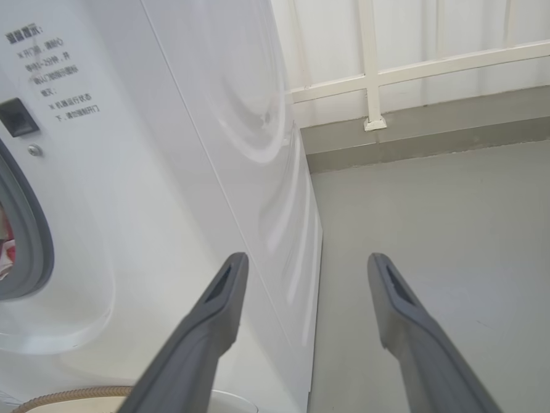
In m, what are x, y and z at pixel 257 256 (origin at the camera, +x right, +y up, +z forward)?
(-0.016, -0.050, 0.303)

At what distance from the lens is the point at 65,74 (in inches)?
6.27

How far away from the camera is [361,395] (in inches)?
16.73

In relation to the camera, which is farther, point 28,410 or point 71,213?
point 28,410

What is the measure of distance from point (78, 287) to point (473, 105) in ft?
3.73

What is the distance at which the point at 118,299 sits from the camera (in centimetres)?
27.0

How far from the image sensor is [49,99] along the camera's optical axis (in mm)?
169

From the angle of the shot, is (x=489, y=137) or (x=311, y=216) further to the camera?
(x=489, y=137)

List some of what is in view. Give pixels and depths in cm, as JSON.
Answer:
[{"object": "white railing", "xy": [372, 71], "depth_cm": 88.6}, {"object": "grey door gasket", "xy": [29, 225], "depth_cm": 26.1}]

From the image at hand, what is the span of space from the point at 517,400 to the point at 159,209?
1.599 ft

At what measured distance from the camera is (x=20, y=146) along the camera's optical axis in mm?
217

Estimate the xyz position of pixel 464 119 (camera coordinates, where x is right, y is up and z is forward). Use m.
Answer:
(0.592, 0.272, 0.897)

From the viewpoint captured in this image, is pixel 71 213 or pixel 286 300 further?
pixel 286 300

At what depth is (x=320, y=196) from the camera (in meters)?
0.91

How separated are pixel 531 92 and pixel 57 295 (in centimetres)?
130.3

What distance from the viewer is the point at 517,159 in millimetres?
784

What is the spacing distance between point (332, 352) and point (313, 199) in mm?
305

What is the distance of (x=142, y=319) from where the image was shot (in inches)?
11.16
